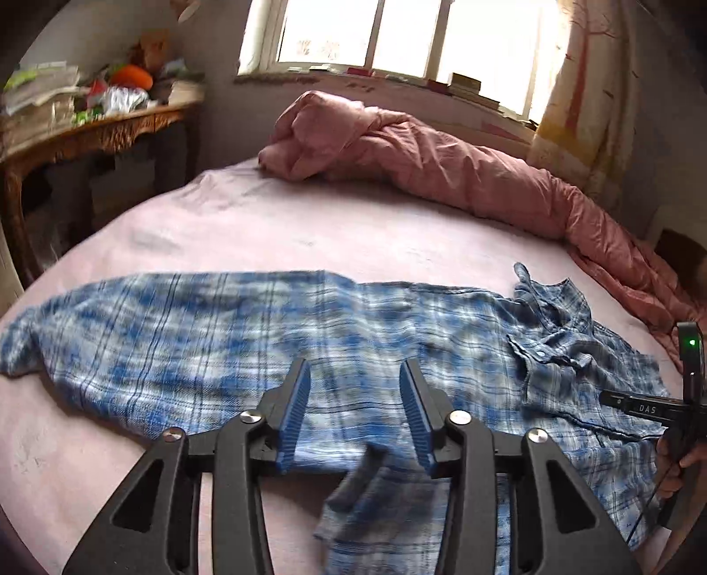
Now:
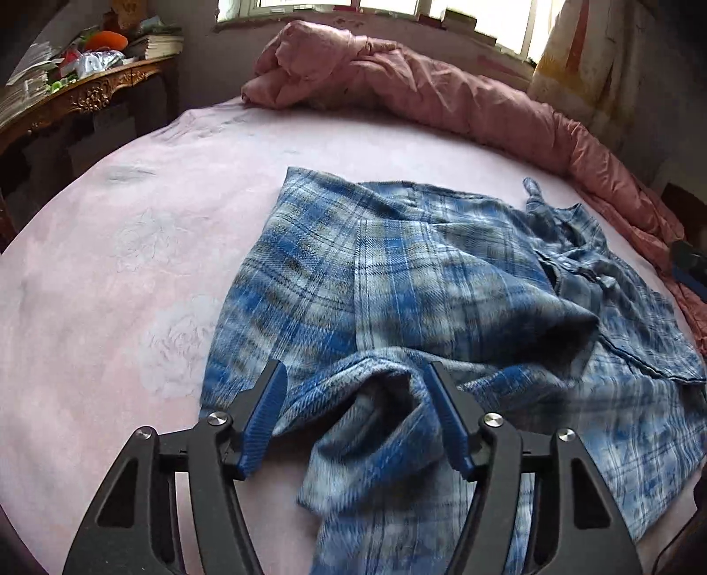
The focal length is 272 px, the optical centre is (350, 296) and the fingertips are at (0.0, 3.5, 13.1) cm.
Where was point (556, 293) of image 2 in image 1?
[526, 383]
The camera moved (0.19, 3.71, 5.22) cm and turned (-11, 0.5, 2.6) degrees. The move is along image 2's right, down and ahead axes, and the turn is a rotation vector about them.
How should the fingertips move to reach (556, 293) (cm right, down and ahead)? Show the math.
Match in image 1: (526, 383)
Lens distortion: too large to triangulate
Depth by eye ~ 18.3 cm
Right of the camera ~ 17.7 cm
Down from the camera ~ -0.2 cm
Offset = (right, down, depth) - fingertips = (17.7, -0.2, 18.3) - (0.0, 3.5, 13.1) = (17.7, -3.7, 5.2) cm
Is that point where the fingertips would close? no
